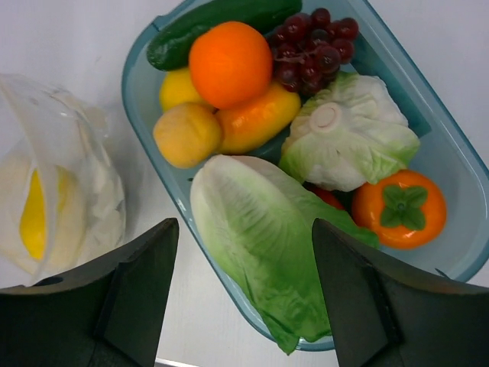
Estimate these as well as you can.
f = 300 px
- Which is nearer to the camera, would you say: the cucumber or the round orange toy fruit at (230, 59)? Reply in plain English.
- I'd say the round orange toy fruit.
- Any idea how wide the round orange toy fruit at (230, 59) is in mm? Reply in plain English.
- Around 74 mm, I'd say.
